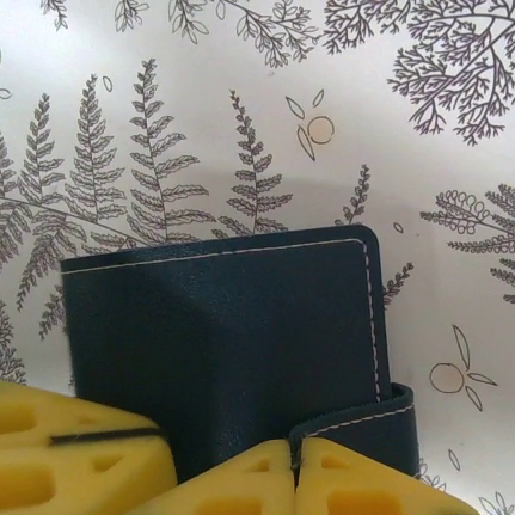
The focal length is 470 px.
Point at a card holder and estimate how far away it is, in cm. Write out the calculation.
Location: (233, 341)
Opposite edges: (74, 373), (385, 340)
Apparent size = sqrt((385 - 74)^2 + (373 - 340)^2) = 313 px
Actual size ≈ 7.3 cm
Distance = focal length * actual size / apparent size = 470 * 7.3 / 313 = 11.0 cm
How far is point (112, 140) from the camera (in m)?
0.141
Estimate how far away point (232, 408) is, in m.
0.101
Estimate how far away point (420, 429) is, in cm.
12.2
